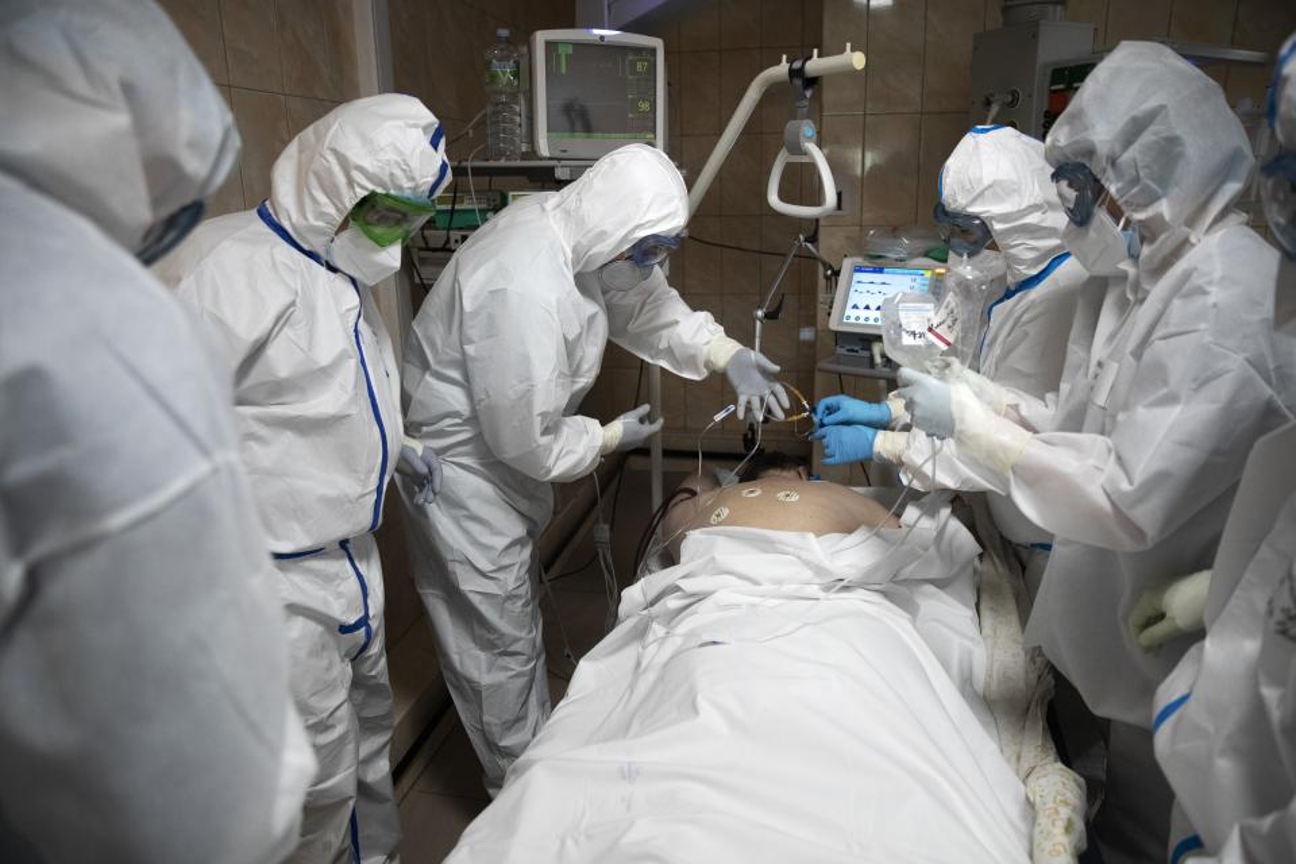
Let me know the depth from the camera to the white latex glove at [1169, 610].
151.1 centimetres
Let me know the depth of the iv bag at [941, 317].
201.6 centimetres
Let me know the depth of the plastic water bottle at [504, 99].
284.1 centimetres
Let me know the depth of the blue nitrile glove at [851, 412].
221.2 centimetres
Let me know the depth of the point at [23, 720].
90.4 centimetres
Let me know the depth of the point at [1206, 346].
146.3 centimetres
